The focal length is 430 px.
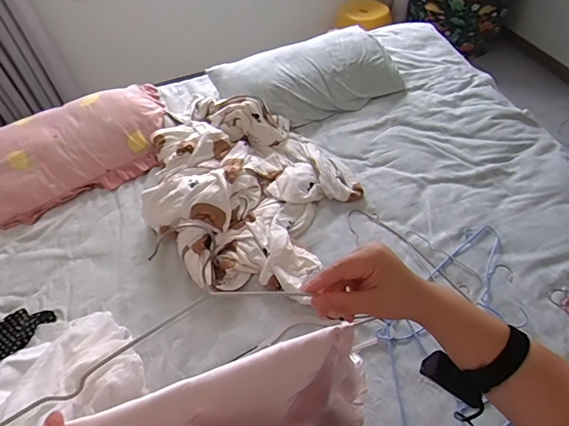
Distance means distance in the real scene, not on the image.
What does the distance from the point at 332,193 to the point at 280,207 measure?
0.165 metres

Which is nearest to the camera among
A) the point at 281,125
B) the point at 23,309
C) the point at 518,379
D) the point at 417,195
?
the point at 518,379

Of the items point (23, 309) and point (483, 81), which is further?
point (483, 81)

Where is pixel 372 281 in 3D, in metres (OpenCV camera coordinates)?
(0.084, 0.066, 0.409)

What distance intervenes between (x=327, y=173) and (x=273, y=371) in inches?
36.89

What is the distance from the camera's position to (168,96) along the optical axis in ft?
5.723

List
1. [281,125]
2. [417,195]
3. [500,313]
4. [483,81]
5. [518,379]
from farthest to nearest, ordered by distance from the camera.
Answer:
[483,81] → [281,125] → [417,195] → [500,313] → [518,379]

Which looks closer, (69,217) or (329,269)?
(329,269)

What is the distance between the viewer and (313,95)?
156.8cm

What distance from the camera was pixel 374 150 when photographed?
56.50 inches

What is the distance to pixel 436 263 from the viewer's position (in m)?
1.132

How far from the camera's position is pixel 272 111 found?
1518 mm

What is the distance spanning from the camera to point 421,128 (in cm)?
148.9

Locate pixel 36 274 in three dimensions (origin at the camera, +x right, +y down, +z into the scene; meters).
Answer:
(-0.693, 0.172, 1.240)

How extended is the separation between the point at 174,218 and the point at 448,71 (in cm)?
125.5

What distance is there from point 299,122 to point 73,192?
785 millimetres

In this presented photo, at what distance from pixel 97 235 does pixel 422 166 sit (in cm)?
102.4

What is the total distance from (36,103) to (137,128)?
126.3 cm

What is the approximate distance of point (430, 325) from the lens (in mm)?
428

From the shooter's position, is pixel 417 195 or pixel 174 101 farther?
pixel 174 101

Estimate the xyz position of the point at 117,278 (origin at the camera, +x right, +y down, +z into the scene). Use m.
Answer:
(-0.451, 0.177, 1.189)

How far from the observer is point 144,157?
4.830 ft

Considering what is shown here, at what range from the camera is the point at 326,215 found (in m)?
1.264
